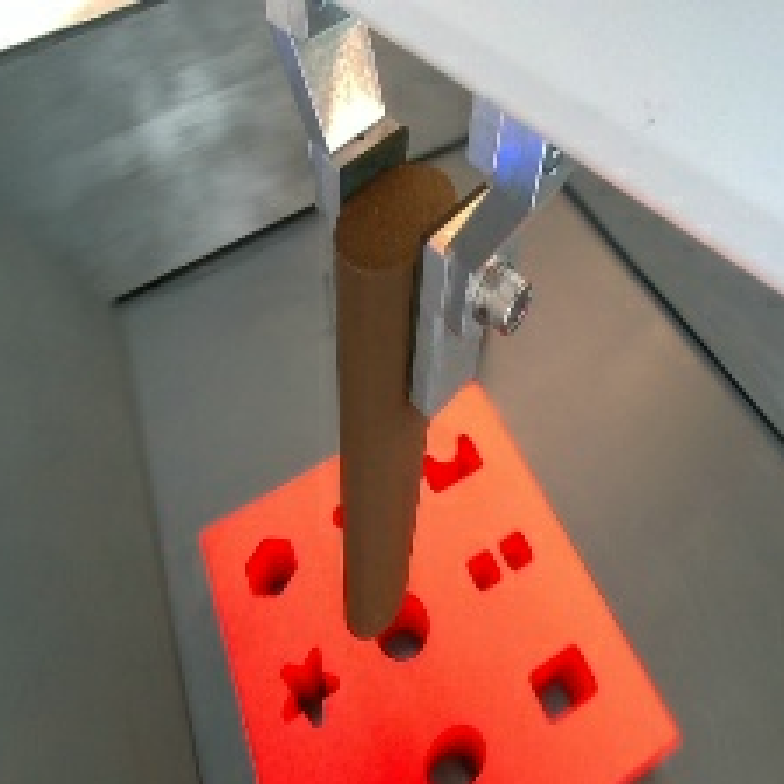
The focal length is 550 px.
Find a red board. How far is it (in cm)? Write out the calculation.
Position in the image: (505, 701)
Opposite edges: (258, 758), (586, 570)
Span in pixels = √((586 − 258)² + (758 − 570)²) = 378 px
Actual span ≈ 22.1 cm
Distance from the camera = focal length × actual span / span in pixels = 550 × 22.1 / 378 = 32.2 cm
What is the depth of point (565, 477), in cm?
44.3
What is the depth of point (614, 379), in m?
0.48
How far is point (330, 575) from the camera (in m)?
0.37
